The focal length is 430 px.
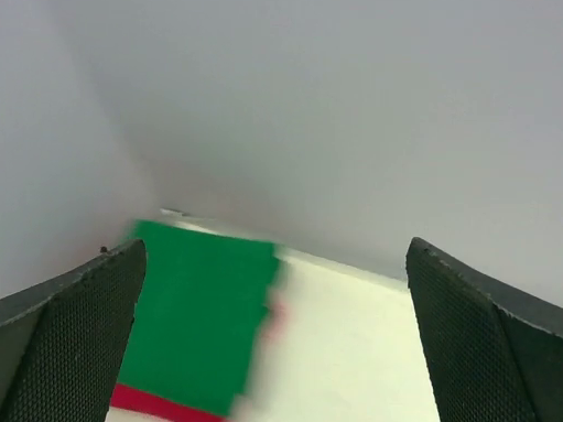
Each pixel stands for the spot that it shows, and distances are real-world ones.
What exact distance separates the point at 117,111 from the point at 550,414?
0.558m

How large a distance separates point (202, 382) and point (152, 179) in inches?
11.91

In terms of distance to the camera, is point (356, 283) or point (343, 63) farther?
point (356, 283)

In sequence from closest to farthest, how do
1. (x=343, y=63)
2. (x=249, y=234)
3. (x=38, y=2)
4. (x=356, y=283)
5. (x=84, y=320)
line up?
(x=84, y=320)
(x=343, y=63)
(x=38, y=2)
(x=356, y=283)
(x=249, y=234)

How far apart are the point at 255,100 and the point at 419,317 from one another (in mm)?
313

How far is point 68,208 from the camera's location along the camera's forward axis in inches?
21.38

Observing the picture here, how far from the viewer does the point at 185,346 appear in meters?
0.519

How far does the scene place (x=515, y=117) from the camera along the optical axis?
0.300 m

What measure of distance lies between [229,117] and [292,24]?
145 mm

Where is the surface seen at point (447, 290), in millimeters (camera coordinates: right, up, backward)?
(44, -21, -112)

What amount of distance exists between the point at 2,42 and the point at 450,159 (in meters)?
0.440

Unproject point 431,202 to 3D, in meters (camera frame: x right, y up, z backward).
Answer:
(0.144, 0.009, -0.408)

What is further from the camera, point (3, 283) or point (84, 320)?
point (3, 283)

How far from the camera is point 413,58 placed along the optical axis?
301mm

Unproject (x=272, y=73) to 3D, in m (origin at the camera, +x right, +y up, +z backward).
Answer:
(-0.008, 0.121, -0.373)

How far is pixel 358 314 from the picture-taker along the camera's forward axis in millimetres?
530

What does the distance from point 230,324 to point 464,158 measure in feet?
1.092

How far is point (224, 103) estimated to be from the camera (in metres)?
0.433

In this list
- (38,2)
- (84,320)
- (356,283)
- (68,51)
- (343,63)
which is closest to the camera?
(84,320)

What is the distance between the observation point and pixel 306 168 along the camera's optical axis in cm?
45.4

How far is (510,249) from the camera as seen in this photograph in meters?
0.411

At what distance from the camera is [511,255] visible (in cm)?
41.6

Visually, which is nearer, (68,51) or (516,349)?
(516,349)
